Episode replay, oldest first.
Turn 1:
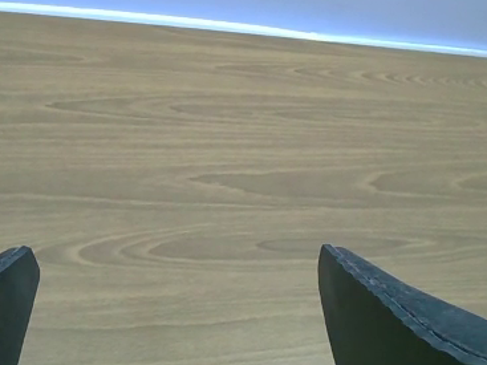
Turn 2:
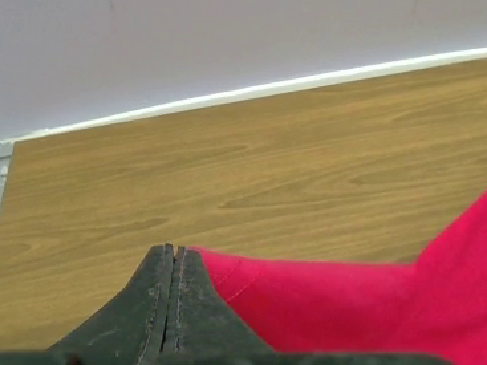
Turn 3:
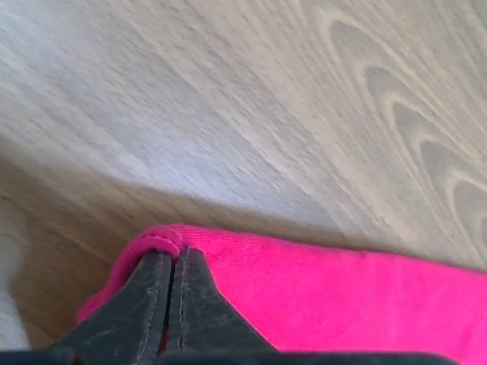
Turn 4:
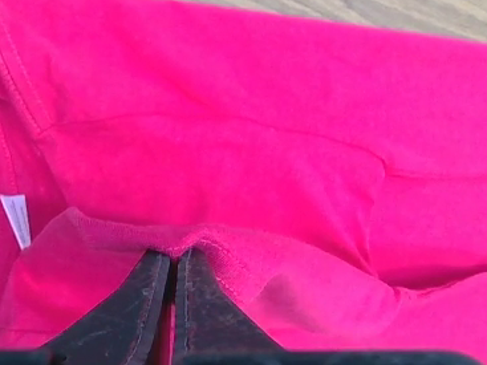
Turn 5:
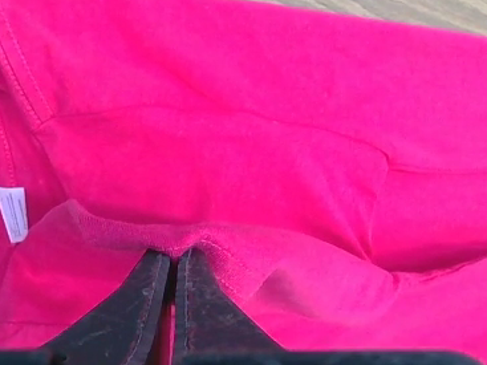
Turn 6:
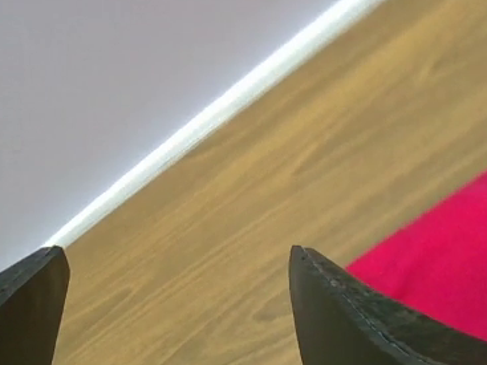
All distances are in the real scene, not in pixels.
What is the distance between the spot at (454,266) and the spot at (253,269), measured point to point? 12.1 centimeters
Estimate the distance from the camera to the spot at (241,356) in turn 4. 3.4 centimeters
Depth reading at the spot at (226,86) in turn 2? 59.4 centimeters
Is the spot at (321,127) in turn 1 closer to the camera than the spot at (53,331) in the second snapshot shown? no
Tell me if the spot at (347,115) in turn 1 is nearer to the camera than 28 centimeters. no
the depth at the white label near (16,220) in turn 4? 23.8 centimeters
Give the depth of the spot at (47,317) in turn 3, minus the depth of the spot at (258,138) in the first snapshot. -36.8 centimeters
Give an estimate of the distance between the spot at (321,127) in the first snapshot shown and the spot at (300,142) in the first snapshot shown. 3.9 centimeters
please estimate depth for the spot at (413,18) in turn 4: 36.6 centimeters
